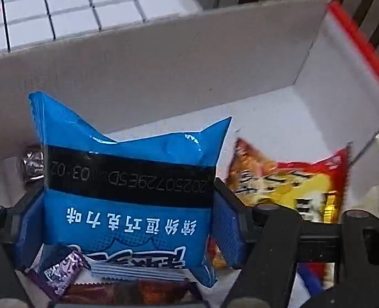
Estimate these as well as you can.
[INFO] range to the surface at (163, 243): 129 mm
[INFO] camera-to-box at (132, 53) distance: 262 mm
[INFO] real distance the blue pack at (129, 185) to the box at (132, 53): 158 mm
